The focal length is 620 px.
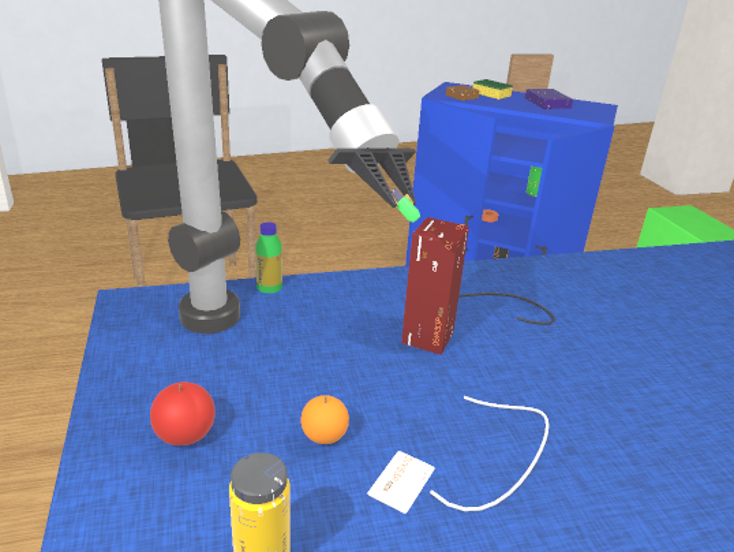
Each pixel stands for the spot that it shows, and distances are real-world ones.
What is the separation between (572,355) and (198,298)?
2.065 feet

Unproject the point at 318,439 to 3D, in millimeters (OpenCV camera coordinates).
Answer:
(-63, 213, 819)

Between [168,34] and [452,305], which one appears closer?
[168,34]

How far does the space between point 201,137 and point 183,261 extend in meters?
0.21

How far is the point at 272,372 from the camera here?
3.178ft

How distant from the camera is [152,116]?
2.19 metres

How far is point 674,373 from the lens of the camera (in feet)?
3.37

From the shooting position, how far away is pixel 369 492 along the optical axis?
2.555 feet

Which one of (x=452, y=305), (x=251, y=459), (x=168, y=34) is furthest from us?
(x=452, y=305)

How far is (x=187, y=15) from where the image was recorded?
82.0cm

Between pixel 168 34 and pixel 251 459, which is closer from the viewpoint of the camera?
pixel 251 459

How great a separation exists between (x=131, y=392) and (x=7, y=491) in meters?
0.93

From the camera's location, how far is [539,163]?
201.6cm

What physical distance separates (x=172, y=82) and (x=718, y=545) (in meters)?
0.91

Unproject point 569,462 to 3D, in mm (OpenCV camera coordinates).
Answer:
(269, 247, 845)

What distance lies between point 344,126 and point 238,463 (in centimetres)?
39.2

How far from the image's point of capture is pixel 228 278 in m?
2.51

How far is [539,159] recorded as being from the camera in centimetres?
205.1

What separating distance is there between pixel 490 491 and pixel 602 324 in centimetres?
47.6

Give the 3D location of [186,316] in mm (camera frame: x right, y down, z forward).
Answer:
(-301, 67, 1033)

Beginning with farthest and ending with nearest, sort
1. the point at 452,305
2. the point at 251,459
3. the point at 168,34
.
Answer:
the point at 452,305
the point at 168,34
the point at 251,459

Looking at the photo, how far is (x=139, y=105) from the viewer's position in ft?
7.09
